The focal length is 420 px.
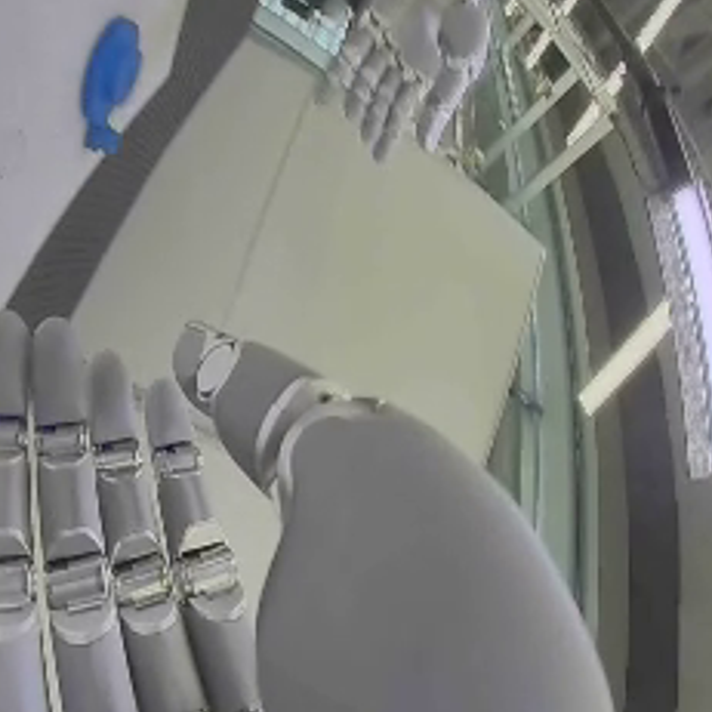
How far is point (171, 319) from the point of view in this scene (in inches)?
35.09

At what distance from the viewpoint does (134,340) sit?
85.0 cm

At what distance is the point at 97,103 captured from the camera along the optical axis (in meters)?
0.235

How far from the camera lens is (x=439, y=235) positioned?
1.353 m

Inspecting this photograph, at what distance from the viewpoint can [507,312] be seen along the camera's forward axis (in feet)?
4.822

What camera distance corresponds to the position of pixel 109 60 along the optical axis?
225mm

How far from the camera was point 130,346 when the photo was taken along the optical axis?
843 mm
